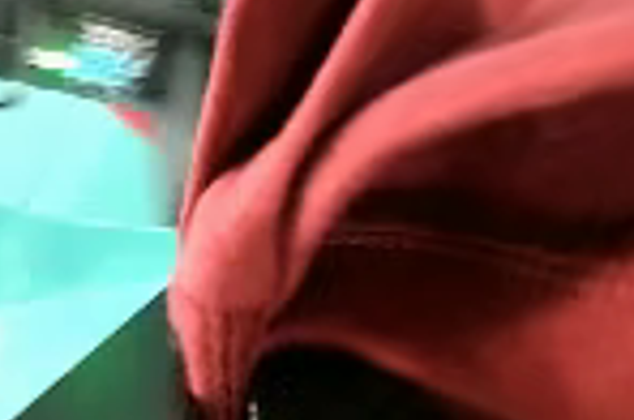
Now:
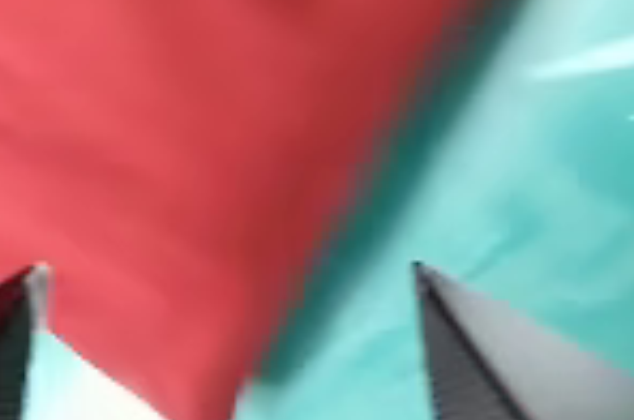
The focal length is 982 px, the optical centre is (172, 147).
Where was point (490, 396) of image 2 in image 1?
on the gripper
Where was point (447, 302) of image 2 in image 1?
on the gripper
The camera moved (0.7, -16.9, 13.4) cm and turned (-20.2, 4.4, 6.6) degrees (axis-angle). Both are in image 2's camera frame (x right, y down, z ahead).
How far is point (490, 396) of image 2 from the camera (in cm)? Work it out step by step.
In image 1: it moves with the camera, so can't triangulate
Depth ≈ 13.9 cm
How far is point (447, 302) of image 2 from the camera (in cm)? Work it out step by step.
In image 1: it moves with the camera, so can't triangulate
Depth ≈ 15.8 cm
